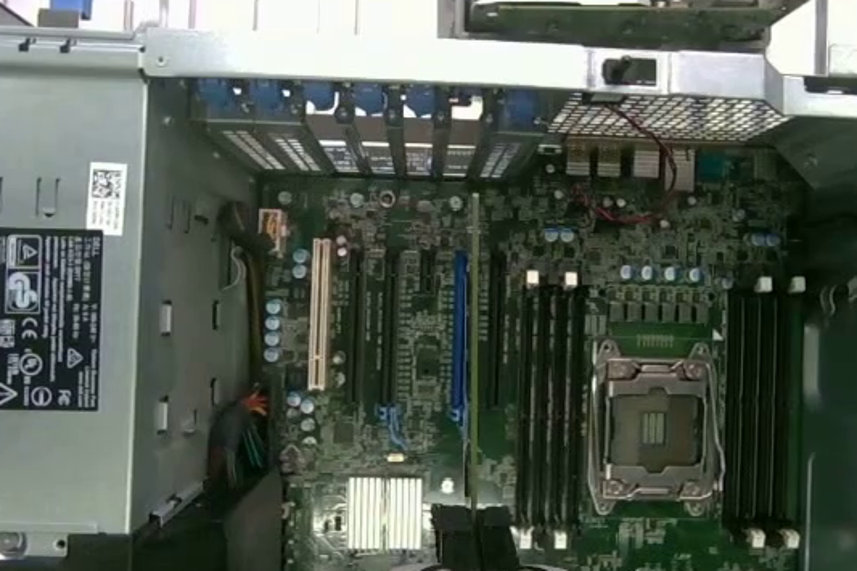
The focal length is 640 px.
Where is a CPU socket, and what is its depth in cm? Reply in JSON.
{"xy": [653, 428], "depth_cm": 37.4}
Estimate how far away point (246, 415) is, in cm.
31.8
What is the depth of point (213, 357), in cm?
30.9
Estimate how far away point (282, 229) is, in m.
0.350
